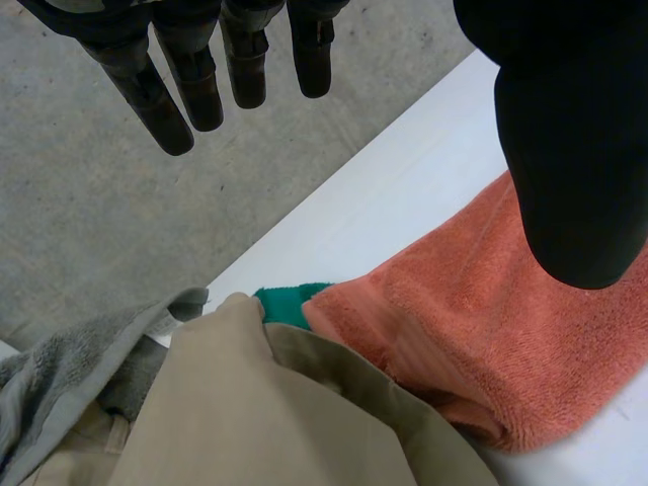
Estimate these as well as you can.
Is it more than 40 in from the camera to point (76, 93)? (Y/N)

N

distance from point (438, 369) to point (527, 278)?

3.7 in

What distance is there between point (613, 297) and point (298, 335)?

7.4 in

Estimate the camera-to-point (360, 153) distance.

25.9 in

